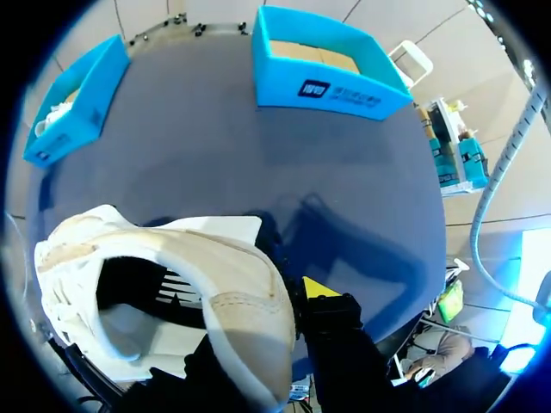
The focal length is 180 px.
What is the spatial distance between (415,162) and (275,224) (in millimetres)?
506

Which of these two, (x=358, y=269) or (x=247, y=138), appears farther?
(x=358, y=269)

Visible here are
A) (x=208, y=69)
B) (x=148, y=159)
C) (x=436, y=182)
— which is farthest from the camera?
(x=436, y=182)

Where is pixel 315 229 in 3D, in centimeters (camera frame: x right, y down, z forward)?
(5.5, 3.4, 35.1)

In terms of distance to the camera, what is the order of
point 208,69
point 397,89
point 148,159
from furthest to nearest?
point 397,89
point 208,69
point 148,159

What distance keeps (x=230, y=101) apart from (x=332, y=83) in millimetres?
217

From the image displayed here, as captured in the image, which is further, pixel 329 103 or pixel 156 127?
pixel 329 103

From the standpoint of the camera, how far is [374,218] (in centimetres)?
39.7

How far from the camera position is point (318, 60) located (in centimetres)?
40.3

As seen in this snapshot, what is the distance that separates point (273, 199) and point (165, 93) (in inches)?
14.33

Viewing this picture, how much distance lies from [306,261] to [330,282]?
72 millimetres

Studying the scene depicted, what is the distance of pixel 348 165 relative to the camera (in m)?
0.388

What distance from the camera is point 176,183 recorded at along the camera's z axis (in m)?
0.284

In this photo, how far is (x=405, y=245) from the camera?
1.396 feet

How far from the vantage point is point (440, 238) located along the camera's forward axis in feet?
1.629

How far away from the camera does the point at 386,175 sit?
0.424 m

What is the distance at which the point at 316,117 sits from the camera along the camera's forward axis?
379mm

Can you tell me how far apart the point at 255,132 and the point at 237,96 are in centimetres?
10.4

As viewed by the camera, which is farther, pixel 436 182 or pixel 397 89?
pixel 436 182

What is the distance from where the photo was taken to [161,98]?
0.279 metres

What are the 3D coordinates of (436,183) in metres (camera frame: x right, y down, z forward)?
(0.564, -0.106, 0.511)

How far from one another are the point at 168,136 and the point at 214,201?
0.174 metres

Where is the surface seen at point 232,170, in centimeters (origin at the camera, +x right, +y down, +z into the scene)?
(-10.0, -7.5, 31.6)
